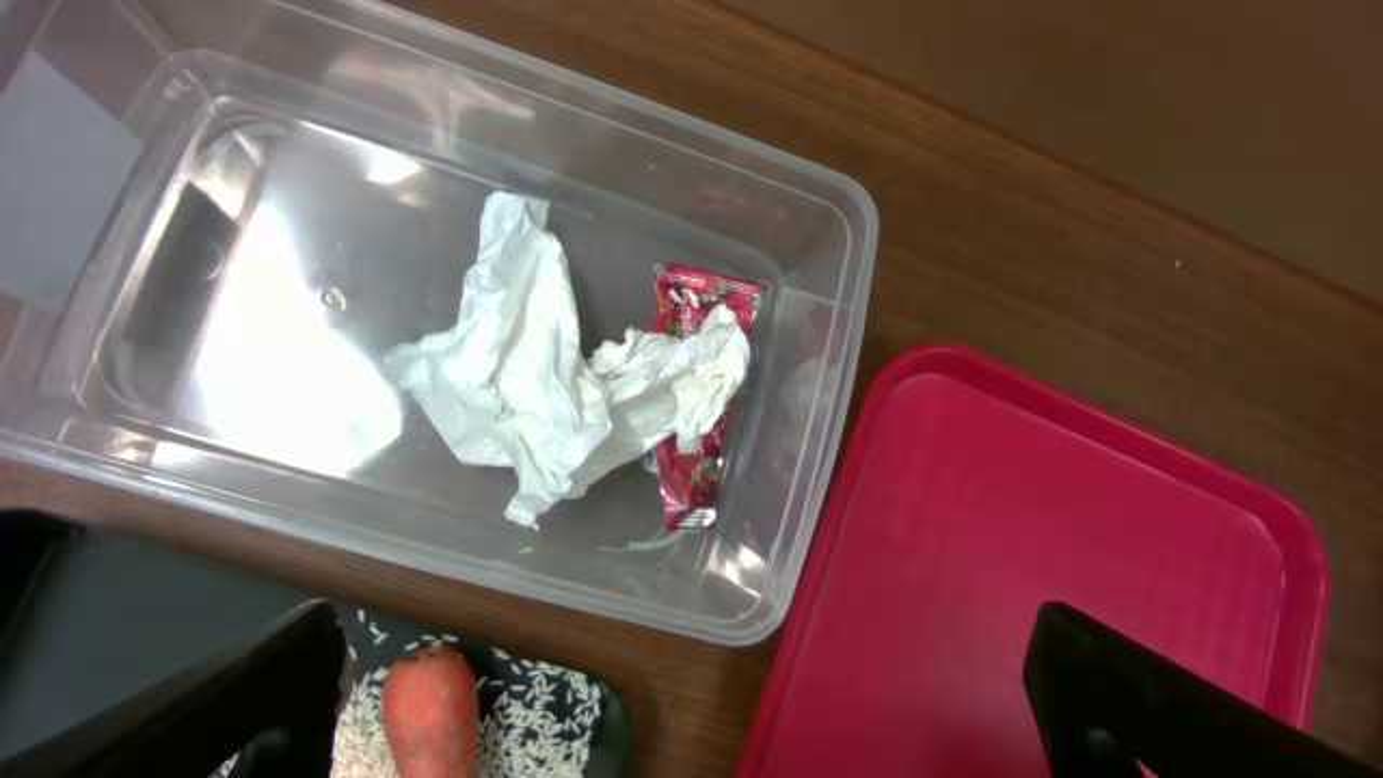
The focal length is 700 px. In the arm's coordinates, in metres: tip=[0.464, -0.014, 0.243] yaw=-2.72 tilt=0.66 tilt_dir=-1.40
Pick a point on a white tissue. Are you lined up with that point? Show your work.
White tissue: at (545, 413)
Going straight down, the gripper lands at: (592, 551)
Error right in the picture: about -0.024 m
Error up in the picture: about 0.060 m
Picture right, in the arm's axes = (cos(yaw), sin(yaw)) = (cos(-2.72), sin(-2.72)) = (-0.912, -0.409)
Picture up, in the arm's axes = (-sin(yaw), cos(yaw)) = (0.409, -0.912)
Move = error right * picture right + error up * picture up = -0.024 * (-0.912, -0.409) + 0.060 * (0.409, -0.912) = (0.046, -0.045) m
New position = tip + move = (0.464, -0.014) + (0.046, -0.045) = (0.510, -0.059) m
Distance to move = sqrt(0.046^2 + (-0.045)^2) = 0.064 m
Lined up (within 0.02 m)? 0.064 >= 0.02, so no
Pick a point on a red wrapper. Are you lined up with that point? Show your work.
Red wrapper: at (694, 290)
Going straight down, the gripper lands at: (592, 551)
Error right in the picture: about 0.044 m
Error up in the picture: about 0.127 m
Picture right, in the arm's axes = (cos(yaw), sin(yaw)) = (cos(-2.72), sin(-2.72)) = (-0.912, -0.409)
Picture up, in the arm's axes = (-sin(yaw), cos(yaw)) = (0.409, -0.912)
Move = error right * picture right + error up * picture up = 0.044 * (-0.912, -0.409) + 0.127 * (0.409, -0.912) = (0.012, -0.134) m
New position = tip + move = (0.464, -0.014) + (0.012, -0.134) = (0.476, -0.148) m
Distance to move = sqrt(0.012^2 + (-0.134)^2) = 0.135 m
Lined up (within 0.02 m)? 0.135 >= 0.02, so no
